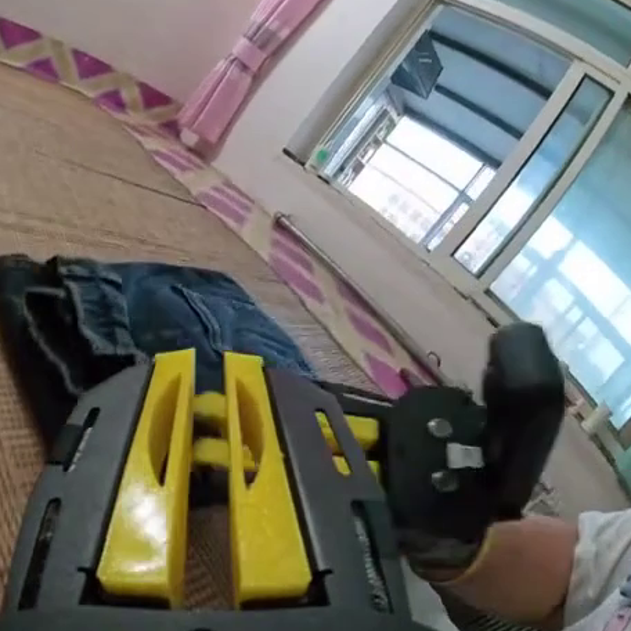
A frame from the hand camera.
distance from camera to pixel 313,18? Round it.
Maybe 171 centimetres.

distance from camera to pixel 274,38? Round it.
Maybe 172 centimetres.

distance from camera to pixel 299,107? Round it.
Maybe 175 centimetres.

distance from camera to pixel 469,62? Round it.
Maybe 269 centimetres.

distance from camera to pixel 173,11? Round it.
Maybe 154 centimetres.

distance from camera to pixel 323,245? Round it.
Maybe 163 centimetres.

